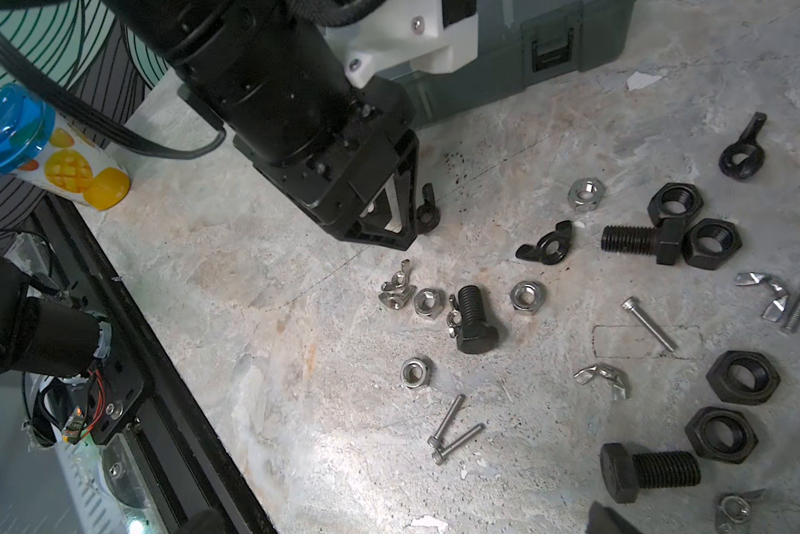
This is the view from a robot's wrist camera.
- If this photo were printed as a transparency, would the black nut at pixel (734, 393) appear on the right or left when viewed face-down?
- Left.
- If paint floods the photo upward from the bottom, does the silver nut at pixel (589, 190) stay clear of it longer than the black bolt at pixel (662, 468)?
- Yes.
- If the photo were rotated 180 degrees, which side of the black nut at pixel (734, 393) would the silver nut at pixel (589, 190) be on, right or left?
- Right.
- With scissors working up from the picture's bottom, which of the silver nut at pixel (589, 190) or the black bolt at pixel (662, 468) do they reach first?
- The black bolt.
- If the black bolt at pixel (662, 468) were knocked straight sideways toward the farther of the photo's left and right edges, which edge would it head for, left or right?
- Left.
